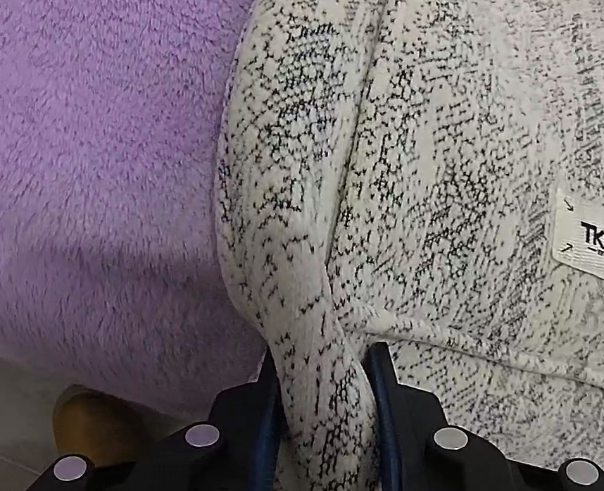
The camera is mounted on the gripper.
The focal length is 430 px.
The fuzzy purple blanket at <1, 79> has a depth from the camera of 3.7 inches.
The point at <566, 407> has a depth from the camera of 6.0 inches.
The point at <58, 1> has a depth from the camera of 4.0 inches.
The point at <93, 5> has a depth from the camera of 4.1 inches.
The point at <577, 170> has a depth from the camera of 5.8 inches.
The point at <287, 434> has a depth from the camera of 3.5 inches.
